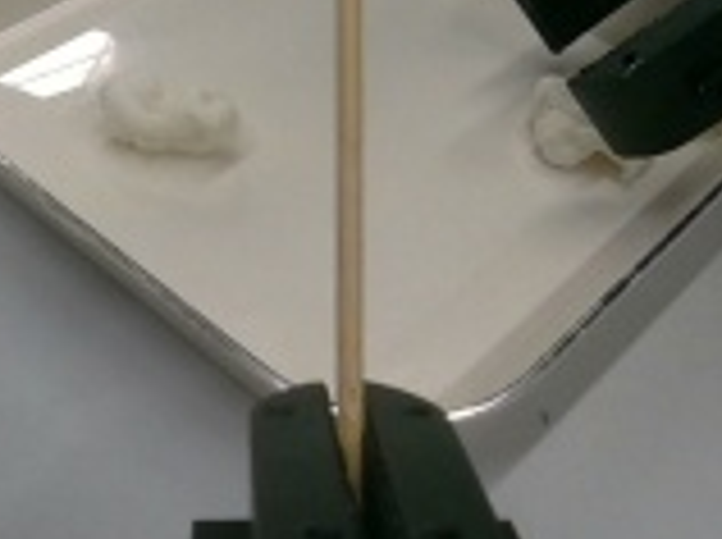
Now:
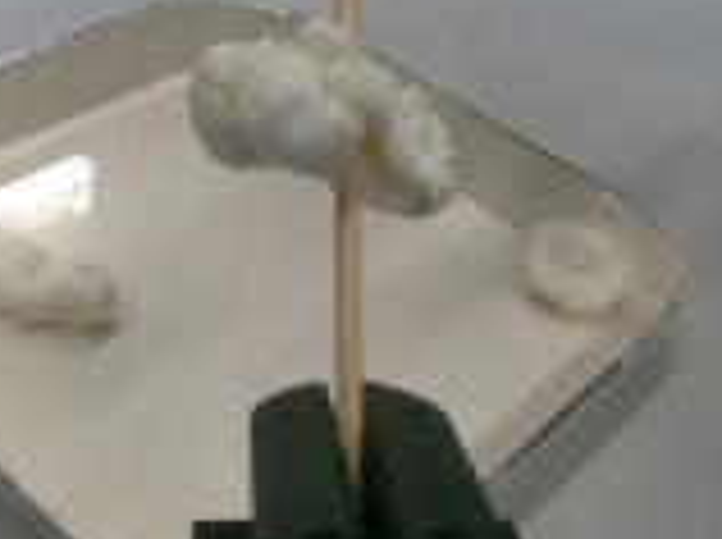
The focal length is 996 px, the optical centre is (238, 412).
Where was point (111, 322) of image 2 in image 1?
[232, 148]
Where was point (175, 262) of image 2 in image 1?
[287, 90]
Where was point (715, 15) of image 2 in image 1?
out of view
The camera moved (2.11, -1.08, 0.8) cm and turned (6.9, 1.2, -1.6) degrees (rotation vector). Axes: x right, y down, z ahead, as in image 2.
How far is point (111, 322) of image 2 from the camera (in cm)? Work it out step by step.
Same point in image 1: (232, 148)
Lens distortion: small
Without the rotation = (232, 148) rotated by (-6.9, -1.2, 1.6) degrees = (217, 273)
Parallax in x = 217 - 111 = 106 px
Pixels from centre = 217 - 238 = -21 px
Depth = (focal length * move right - pixels from centre * move ahead) / parallax = (996 * 2.11 - (-21) * 0.8) / 106 = (2101.56 - (-16.8)) / 106 = 2118.36 / 106 = 20.0 cm
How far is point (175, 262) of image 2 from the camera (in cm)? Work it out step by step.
Same point in image 1: (287, 90)
Lens distortion: small
Without the rotation = (287, 90) rotated by (-6.9, -1.2, 1.6) degrees = (272, 219)
Parallax in x = 272 - 175 = 97 px
Pixels from centre = 272 - 238 = 34 px
Depth = (focal length * move right - pixels from centre * move ahead) / parallax = (996 * 2.11 - 34 * 0.8) / 97 = (2101.56 - 27.2) / 97 = 2074.36 / 97 = 21.4 cm
